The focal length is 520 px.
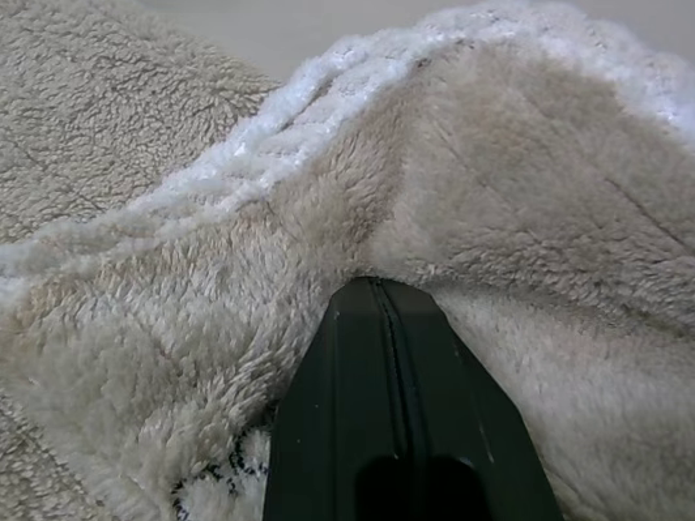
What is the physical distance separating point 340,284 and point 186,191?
0.030 m

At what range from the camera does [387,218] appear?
8.9 cm

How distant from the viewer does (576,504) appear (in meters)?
0.071

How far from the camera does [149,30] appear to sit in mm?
108

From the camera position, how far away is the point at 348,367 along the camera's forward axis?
6.6cm

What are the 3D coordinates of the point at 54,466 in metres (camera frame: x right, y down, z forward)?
(-0.042, 0.030, 0.072)

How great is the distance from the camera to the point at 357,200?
86 mm

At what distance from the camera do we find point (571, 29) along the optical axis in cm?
8.1

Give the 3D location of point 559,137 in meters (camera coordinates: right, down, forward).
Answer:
(0.031, -0.018, 0.077)

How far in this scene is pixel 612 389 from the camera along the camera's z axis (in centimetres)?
7.8

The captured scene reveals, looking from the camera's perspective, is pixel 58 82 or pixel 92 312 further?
pixel 58 82

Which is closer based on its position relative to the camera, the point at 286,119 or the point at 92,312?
the point at 92,312

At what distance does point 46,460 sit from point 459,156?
0.256 feet

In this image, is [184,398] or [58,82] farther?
[58,82]

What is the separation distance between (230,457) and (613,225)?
63mm

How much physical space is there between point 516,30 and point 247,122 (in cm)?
5.0

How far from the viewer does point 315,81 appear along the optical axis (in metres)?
0.099

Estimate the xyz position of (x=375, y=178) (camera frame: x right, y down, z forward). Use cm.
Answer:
(0.5, -1.4, 8.7)

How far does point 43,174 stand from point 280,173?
0.150 feet

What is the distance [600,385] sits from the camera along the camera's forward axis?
0.079 metres

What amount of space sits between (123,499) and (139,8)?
0.104 metres
